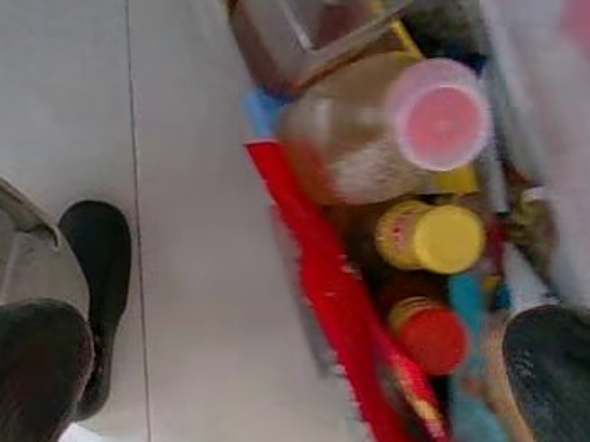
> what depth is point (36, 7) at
59.1 centimeters
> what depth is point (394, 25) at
37.1 centimeters
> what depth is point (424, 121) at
29.6 centimeters
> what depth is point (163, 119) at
62.2 centimeters
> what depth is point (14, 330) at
7.9 centimeters
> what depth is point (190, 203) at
63.3 centimeters
